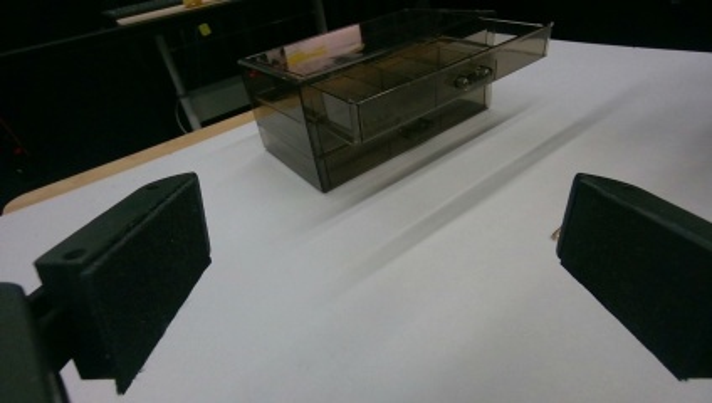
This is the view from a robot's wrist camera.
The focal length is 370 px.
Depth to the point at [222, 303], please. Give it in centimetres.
around 24.8 centimetres

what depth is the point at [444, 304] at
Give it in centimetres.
around 22.1 centimetres

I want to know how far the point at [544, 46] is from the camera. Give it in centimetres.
around 33.2 centimetres

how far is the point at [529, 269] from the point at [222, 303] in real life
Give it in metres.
around 0.204 metres

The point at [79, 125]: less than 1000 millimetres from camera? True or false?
false

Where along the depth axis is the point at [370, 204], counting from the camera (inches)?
around 12.4 inches

